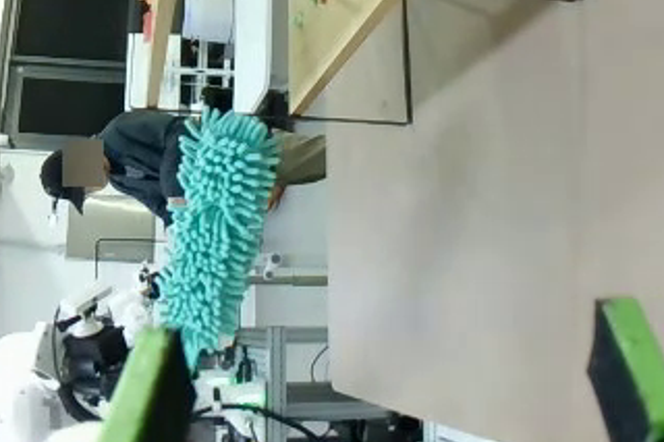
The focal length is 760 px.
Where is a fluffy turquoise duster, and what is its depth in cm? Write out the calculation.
Location: (229, 152)
Opposite edges: (175, 234), (257, 246)
Size in the image = √((257 − 175)² + (246 − 234)²) = 83 px
Actual size ≈ 8.5 cm
Distance from the camera = focal length × actual size ÷ size in the image = 760 × 8.5 ÷ 83 = 77.8 cm
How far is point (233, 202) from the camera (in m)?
0.74
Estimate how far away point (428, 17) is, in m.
0.90
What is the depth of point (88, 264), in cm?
541.1
